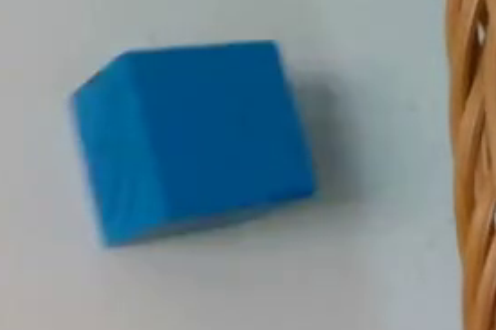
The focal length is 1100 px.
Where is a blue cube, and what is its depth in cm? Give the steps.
Position in the image: (193, 141)
Edge pixels: (84, 158), (298, 110)
Size in pixels = √((298 − 84)² + (158 − 110)²) = 219 px
Actual size ≈ 6.9 cm
Distance = focal length × actual size ÷ size in pixels = 1100 × 6.9 ÷ 219 = 34.7 cm
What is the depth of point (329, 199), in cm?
39.6
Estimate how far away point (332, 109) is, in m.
0.411
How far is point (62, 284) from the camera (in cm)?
33.7
